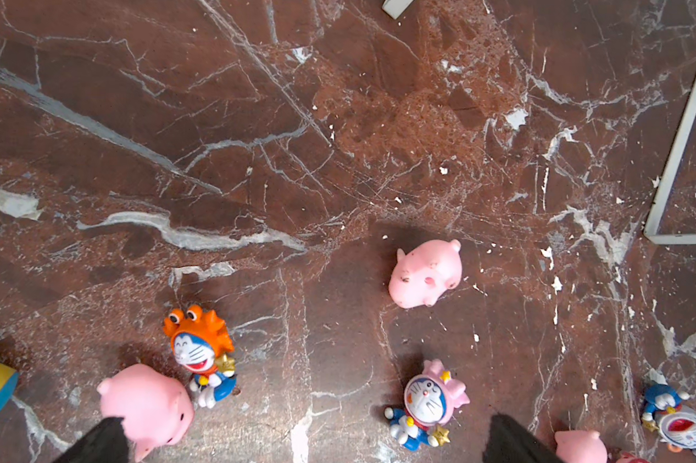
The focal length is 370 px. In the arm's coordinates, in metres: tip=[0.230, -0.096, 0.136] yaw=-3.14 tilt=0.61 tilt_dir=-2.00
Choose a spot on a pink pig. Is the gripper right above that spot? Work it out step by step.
Pink pig: at (149, 407)
Going straight down, the gripper lands at: (239, 337)
Error right in the picture ~ -0.046 m
Error up in the picture ~ -0.024 m
Picture right, in the arm's axes = (cos(yaw), sin(yaw)) = (cos(-3.14), sin(-3.14)) = (-1.000, -0.002)
Picture up, in the arm's axes = (-sin(yaw), cos(yaw)) = (0.002, -1.000)
Move = error right * picture right + error up * picture up = -0.046 * (-1.000, -0.002) + (-0.024) * (0.002, -1.000) = (0.046, 0.024) m
Target = tip + move = (0.230, -0.096) + (0.046, 0.024) = (0.276, -0.072) m
Distance to move = sqrt(0.046**2 + 0.024**2) = 0.052 m
Lined up (within 0.02 m)? 0.052 >= 0.02, so no
